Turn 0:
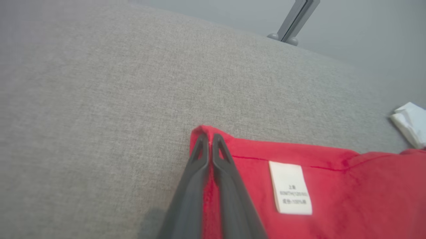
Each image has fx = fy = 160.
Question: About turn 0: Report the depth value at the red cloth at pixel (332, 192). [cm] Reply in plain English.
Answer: The distance from the camera to the red cloth at pixel (332, 192) is 11.1 cm.

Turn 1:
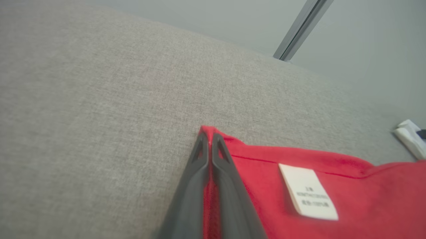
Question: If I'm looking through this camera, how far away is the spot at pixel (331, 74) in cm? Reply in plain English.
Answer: The spot at pixel (331, 74) lies at roughly 61.8 cm from the camera.

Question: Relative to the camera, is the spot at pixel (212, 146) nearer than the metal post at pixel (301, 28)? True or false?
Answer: True

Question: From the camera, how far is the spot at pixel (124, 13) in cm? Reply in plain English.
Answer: The distance between the lens and the spot at pixel (124, 13) is 19.8 cm.

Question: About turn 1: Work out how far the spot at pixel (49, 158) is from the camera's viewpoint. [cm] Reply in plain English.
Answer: The spot at pixel (49, 158) appears at a camera distance of 7.7 cm.

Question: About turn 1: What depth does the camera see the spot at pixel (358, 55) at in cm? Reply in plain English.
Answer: The distance between the lens and the spot at pixel (358, 55) is 55.5 cm.

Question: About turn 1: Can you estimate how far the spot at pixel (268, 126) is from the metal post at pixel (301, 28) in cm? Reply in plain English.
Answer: The spot at pixel (268, 126) lies at a distance from the metal post at pixel (301, 28) of about 53.5 cm.

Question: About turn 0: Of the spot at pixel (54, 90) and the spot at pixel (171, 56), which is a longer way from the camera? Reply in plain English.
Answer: Of the pair the spot at pixel (54, 90) and the spot at pixel (171, 56), the one farther out is the spot at pixel (171, 56).

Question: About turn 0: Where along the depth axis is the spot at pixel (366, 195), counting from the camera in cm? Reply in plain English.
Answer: Seen from the camera, the spot at pixel (366, 195) lies at a depth of 10.5 cm.

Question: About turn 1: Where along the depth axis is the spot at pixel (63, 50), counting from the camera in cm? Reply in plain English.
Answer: In camera coordinates, the spot at pixel (63, 50) has a depth of 12.4 cm.

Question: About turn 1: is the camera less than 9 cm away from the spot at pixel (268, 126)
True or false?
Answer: False

